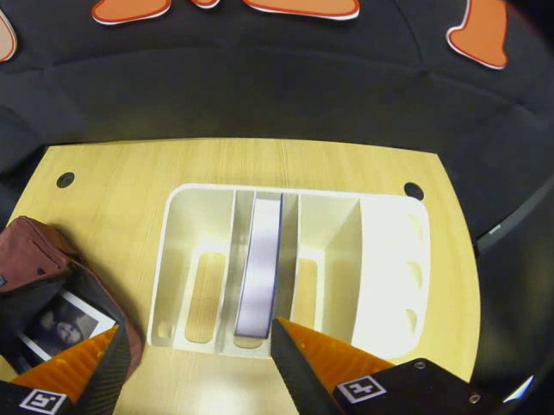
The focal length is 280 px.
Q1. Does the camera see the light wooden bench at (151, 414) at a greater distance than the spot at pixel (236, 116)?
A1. no

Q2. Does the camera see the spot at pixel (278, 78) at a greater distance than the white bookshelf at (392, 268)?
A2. yes

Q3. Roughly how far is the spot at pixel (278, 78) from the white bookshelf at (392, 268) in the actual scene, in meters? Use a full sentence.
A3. Measured point to point, the spot at pixel (278, 78) and the white bookshelf at (392, 268) are 0.355 meters apart.

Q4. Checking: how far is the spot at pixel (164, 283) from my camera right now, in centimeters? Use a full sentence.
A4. The spot at pixel (164, 283) is at a depth of 31.9 centimeters.

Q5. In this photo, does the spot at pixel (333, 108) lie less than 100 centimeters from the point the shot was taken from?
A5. yes

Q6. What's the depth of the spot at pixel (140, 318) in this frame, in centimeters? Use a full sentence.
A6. Looking through the camera, the spot at pixel (140, 318) is about 39.1 centimeters away.

